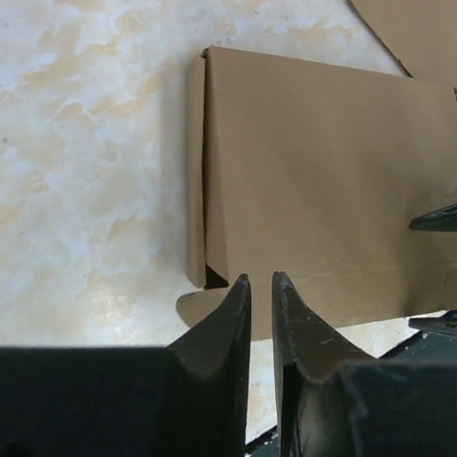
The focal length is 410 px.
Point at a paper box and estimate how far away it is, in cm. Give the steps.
Pixel: (328, 157)
Endpoints: (350, 68), (352, 324)
Span in the image = sqrt((352 - 350)^2 + (324 - 68)^2) = 256 px
Real span ≈ 16.1 cm
Depth = focal length * real span / span in the image = 410 * 16.1 / 256 = 25.8 cm
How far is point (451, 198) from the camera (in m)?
0.283
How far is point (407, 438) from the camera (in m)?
0.030
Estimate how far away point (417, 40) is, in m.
0.323
